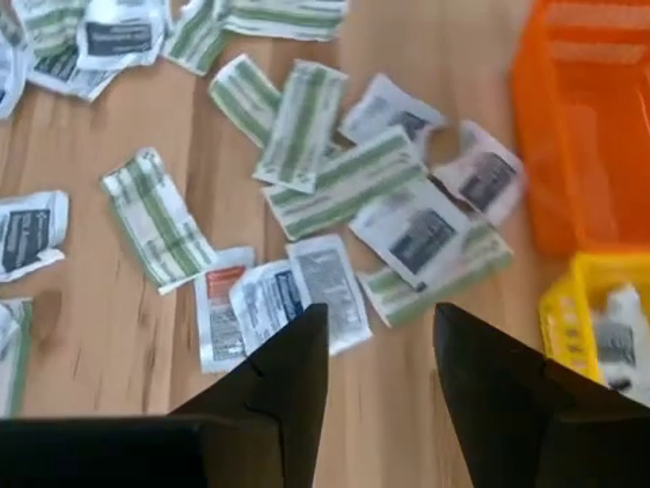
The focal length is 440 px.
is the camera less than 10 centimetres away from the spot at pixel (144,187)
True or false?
false

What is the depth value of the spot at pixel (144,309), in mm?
230 millimetres

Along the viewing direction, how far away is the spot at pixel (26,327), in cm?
22.4 centimetres

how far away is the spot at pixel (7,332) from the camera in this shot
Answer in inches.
8.7 inches

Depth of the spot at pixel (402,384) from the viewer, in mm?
226 millimetres

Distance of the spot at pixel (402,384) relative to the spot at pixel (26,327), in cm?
19.2 centimetres

